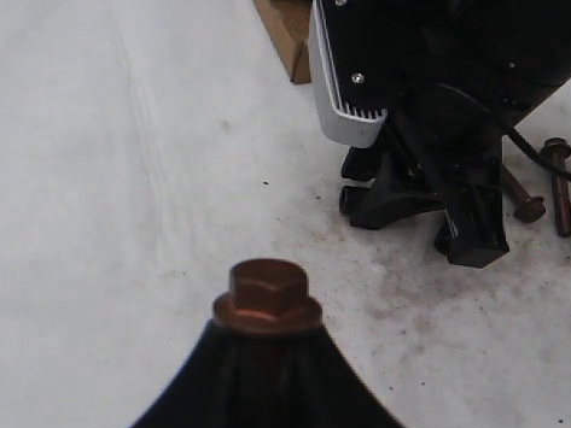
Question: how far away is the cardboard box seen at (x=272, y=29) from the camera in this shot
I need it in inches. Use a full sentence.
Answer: The depth of the cardboard box seen at (x=272, y=29) is 17.7 in.

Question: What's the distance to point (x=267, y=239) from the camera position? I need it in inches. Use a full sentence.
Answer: Measured from the camera, point (x=267, y=239) is 14.1 in away.

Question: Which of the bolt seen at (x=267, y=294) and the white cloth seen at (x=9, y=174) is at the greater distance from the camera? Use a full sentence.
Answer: Of the bolt seen at (x=267, y=294) and the white cloth seen at (x=9, y=174), the one farther from the camera is the white cloth.

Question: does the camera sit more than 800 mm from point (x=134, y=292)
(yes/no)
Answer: No.

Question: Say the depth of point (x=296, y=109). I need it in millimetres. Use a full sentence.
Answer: The estimated depth of point (x=296, y=109) from the camera is 422 mm.

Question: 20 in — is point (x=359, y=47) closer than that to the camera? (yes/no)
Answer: Yes.

